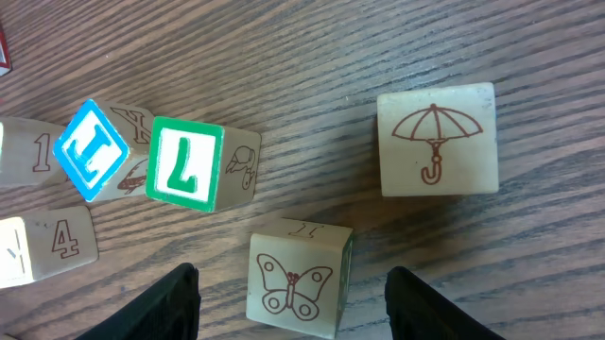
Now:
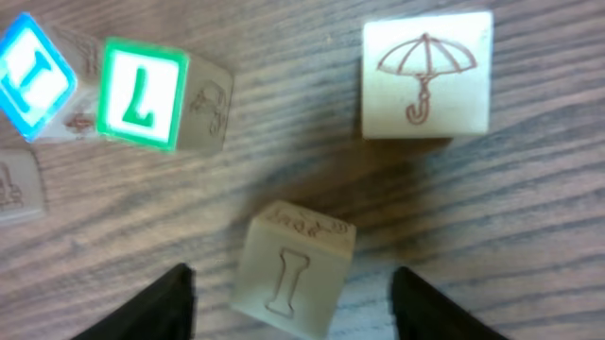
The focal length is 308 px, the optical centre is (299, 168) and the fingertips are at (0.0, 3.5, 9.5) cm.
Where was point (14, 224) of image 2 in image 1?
[73, 272]
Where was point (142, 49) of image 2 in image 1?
[185, 126]
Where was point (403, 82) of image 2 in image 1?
[416, 146]
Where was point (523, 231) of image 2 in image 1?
[547, 274]
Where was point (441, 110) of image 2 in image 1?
[453, 171]
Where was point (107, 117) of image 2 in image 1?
[155, 184]
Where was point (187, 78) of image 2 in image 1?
[223, 148]
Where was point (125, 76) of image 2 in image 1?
[170, 149]
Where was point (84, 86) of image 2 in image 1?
[136, 156]
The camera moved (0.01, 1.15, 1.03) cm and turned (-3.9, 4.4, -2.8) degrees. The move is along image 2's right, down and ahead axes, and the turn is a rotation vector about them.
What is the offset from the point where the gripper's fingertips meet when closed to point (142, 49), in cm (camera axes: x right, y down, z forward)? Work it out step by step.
Match in image 1: (185, 126)
Lens distortion: small
With the camera's turn undone = (185, 126) rotated by (3.9, -4.4, 2.8) degrees = (158, 96)
Disparity in y = 96 - 49 = 47 px
Pixels from centre = 96 - 168 = -72 px
Depth = (focal length × move down - pixels from centre × move ahead) / disparity = (308 × 1.15 - (-72) × 1.03) / 47 = (354.2 - (-74.16)) / 47 = 428.36 / 47 = 9.1 cm
Right of the camera = (x - centre x) × depth / focal length = (142 - 299) × 9.1 / 308 = -4.6 cm
Down from the camera = (y - centre y) × depth / focal length = (49 - 168) × 9.1 / 308 = -3.5 cm
From the fingertips = (right, down, depth) - fingertips = (-4.6, -3.5, 9.1) - (0.0, 3.5, 9.5) = (-4.6, -7.0, -0.4) cm
Between the fingers? no
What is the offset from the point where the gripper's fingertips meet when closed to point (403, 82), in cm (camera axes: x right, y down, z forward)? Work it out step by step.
Match in image 1: (416, 146)
Lens distortion: small
With the camera's turn undone = (416, 146) rotated by (3.9, -4.4, 2.8) degrees = (392, 131)
Disparity in y = 131 - 82 = 49 px
Pixels from centre = 131 - 168 = -37 px
Depth = (focal length × move down - pixels from centre × move ahead) / disparity = (308 × 1.15 - (-37) × 1.03) / 49 = (354.2 - (-38.11)) / 49 = 392.31 / 49 = 8.0 cm
Right of the camera = (x - centre x) × depth / focal length = (403 - 299) × 8.0 / 308 = 2.7 cm
Down from the camera = (y - centre y) × depth / focal length = (82 - 168) × 8.0 / 308 = -2.2 cm
From the fingertips = (right, down, depth) - fingertips = (2.7, -2.2, 8.0) - (0.0, 3.5, 9.5) = (2.7, -5.7, -1.5) cm
Between the fingers? no
